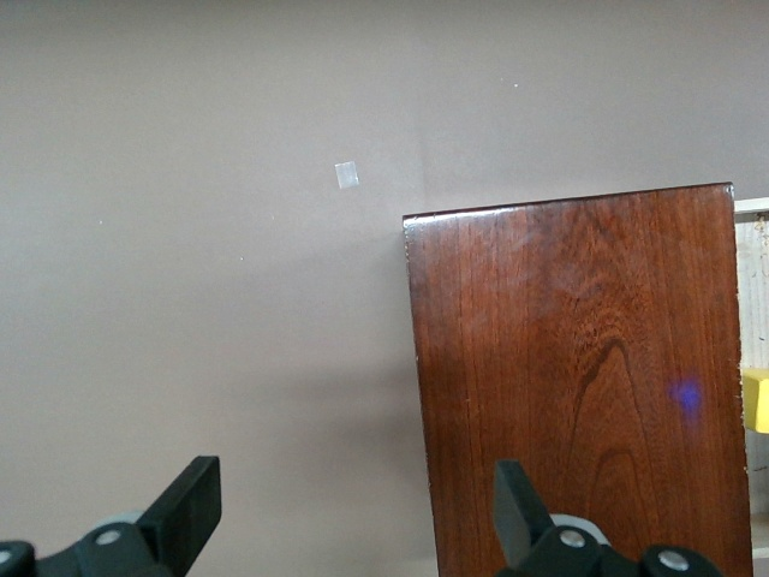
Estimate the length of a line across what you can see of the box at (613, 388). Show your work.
True size ≈ 25.3 cm
Edges: (421, 403), (739, 379)
Size in the image = √((739 − 421)² + (403 − 379)²) = 319 px
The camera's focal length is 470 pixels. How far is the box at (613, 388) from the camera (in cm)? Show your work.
Distance = focal length × true size / size in the image = 470 × 25.3 / 319 = 37.3 cm
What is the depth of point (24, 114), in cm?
57.6
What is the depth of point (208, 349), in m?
0.592
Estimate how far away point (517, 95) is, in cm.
55.9
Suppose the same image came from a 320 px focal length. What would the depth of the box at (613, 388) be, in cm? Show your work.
Distance = focal length × true size / size in the image = 320 × 25.3 / 319 = 25.4 cm
